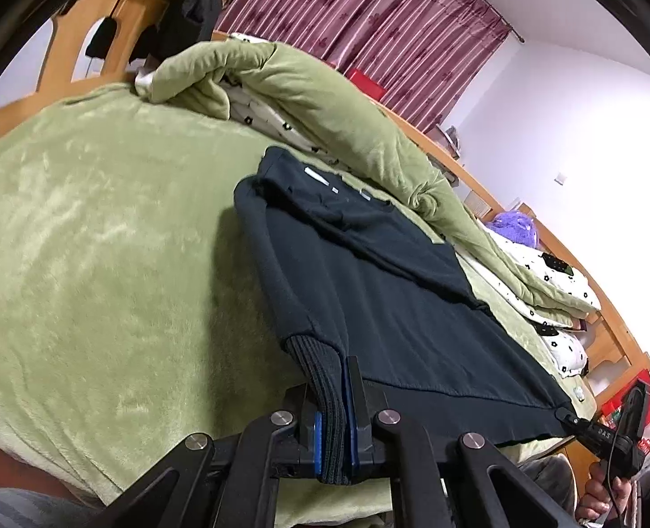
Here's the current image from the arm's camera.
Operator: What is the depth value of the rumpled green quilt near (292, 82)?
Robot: That's 60.2 centimetres.
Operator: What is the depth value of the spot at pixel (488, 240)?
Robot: That's 89.7 centimetres.
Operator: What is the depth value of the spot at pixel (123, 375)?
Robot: That's 13.0 centimetres.
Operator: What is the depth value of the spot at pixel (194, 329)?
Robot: That's 18.7 centimetres.
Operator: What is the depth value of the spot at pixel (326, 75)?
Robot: That's 63.7 centimetres.
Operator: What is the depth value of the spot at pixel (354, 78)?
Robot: That's 189.7 centimetres.
